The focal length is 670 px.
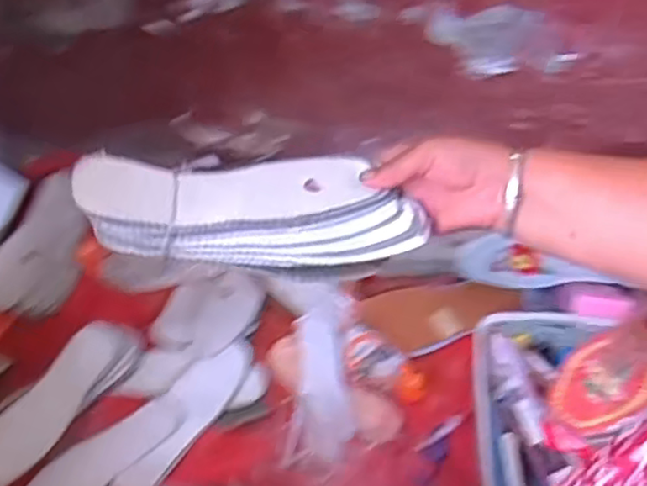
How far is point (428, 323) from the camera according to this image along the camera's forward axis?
90.1cm

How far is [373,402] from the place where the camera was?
2.766ft

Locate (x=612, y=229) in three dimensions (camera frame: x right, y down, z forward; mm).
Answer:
(192, -9, 462)

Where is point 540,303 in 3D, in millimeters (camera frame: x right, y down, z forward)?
(275, 78, 874)

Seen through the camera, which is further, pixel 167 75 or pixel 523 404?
pixel 167 75

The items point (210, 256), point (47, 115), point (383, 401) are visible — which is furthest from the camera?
point (47, 115)

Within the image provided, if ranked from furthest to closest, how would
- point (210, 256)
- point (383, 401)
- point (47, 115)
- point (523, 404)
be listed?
1. point (47, 115)
2. point (383, 401)
3. point (523, 404)
4. point (210, 256)

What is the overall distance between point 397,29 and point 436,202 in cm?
34.5

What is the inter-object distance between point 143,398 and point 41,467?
0.145 m

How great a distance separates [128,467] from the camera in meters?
0.811

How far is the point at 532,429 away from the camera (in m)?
0.743

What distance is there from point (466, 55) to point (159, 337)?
1.736ft

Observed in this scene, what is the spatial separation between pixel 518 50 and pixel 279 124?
1.122 feet

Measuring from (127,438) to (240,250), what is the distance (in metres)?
0.455

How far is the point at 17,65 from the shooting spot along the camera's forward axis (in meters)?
0.925

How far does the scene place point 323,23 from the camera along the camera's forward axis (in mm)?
812

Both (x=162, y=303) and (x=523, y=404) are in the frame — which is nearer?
(x=523, y=404)

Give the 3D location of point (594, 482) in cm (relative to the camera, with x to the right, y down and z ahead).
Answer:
(10.9, 9.6, 27.7)

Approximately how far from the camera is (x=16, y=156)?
3.482 feet

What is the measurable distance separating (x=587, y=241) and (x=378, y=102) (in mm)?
489

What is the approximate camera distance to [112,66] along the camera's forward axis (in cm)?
92.0

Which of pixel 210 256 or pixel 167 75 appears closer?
pixel 210 256

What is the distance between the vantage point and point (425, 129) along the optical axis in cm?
93.1
